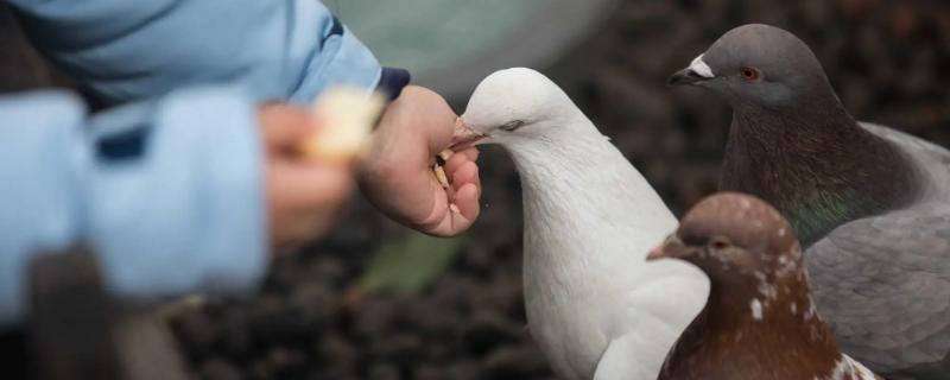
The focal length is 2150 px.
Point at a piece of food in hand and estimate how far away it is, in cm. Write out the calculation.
Pixel: (342, 124)
Edge pixels: (314, 158), (367, 93)
Span in the image = √((367 - 314)² + (158 - 93)²) = 84 px
Physical span ≈ 3.2 cm
Depth = focal length × physical span / span in the image = 2150 × 3.2 / 84 = 81.9 cm
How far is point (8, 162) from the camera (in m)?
0.774
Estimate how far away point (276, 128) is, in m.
0.806
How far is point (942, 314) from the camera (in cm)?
108.6
